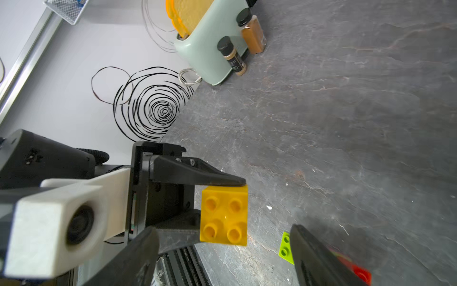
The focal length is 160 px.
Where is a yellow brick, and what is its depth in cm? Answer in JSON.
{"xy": [224, 201], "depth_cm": 11.1}
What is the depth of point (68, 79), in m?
0.471
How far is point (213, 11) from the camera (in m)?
0.402
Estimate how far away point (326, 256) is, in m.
0.069
